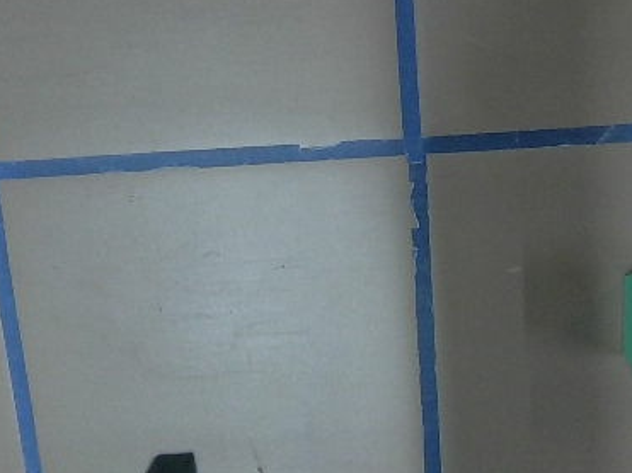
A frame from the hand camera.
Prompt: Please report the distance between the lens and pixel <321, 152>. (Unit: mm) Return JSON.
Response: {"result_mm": 431}

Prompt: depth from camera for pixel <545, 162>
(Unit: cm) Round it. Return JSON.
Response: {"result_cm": 42}

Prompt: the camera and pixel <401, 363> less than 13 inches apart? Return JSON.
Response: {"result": false}

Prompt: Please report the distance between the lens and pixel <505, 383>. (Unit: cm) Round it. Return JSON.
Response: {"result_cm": 46}

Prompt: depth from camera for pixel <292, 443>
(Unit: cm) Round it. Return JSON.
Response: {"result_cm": 48}

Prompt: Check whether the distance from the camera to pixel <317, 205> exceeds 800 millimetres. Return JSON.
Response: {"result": false}

